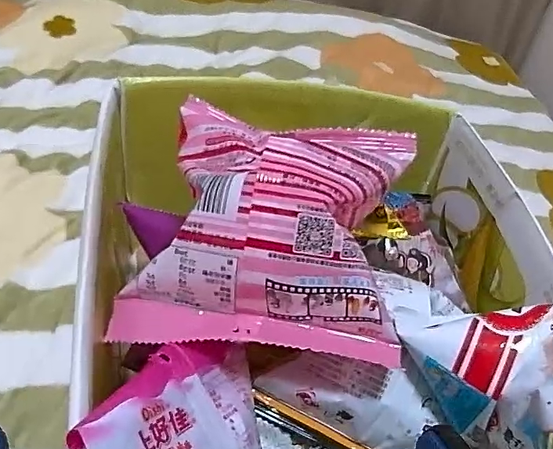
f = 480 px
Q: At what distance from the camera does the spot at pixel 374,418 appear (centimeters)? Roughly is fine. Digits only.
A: 20
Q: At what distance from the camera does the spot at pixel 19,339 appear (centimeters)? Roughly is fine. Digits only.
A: 46
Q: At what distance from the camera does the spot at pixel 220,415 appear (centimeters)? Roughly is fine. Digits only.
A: 17
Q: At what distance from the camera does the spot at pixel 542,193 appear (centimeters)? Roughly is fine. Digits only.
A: 88
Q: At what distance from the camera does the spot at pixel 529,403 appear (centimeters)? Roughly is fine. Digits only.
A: 19
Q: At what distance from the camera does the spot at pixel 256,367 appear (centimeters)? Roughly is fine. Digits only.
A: 21
